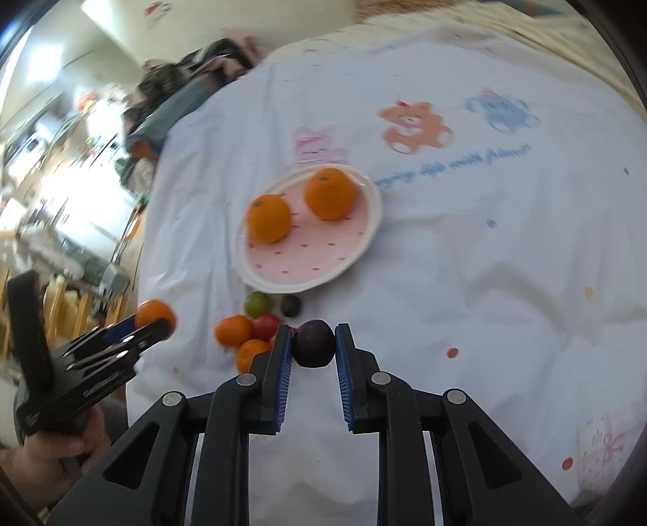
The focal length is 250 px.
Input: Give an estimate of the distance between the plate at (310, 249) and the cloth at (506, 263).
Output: My estimate is 22.1 centimetres.
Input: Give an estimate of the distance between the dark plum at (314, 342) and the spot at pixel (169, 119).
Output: My estimate is 67.6 centimetres.
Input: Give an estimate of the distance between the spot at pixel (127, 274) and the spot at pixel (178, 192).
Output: My estimate is 168.3 centimetres.
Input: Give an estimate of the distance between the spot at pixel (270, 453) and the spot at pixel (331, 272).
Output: My estimate is 19.0 centimetres.
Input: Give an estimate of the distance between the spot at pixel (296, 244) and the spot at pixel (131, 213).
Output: My estimate is 275.5 centimetres.
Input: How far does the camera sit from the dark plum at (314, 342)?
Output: That's 11.3 centimetres.
